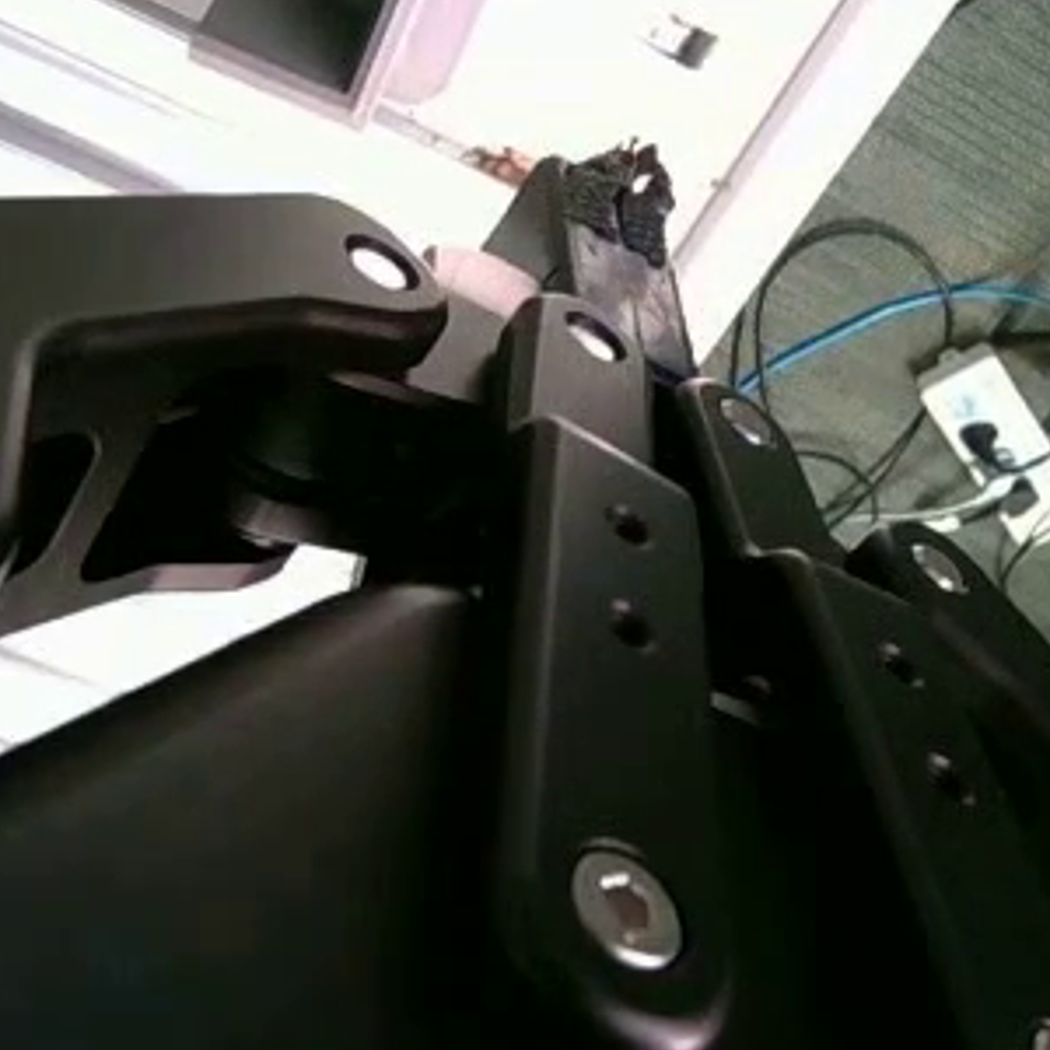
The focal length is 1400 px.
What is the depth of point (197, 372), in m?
0.107
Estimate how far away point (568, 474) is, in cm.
10.4
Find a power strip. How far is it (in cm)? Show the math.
Pixel: (974, 397)
Edge pixels: (969, 469), (1042, 420)
Apparent size = √((1042 - 969)² + (469 - 420)²) = 88 px
Real size ≈ 7.8 cm
Distance = focal length × real size / apparent size = 1400 × 7.8 / 88 = 124.1 cm
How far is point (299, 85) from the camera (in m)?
0.240
